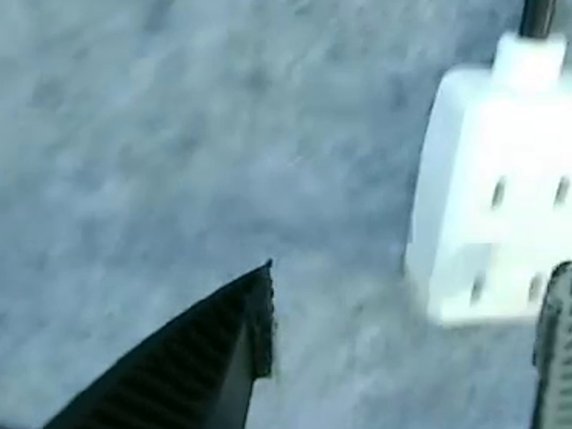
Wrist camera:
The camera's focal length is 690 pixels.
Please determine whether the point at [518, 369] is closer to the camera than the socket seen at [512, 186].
No

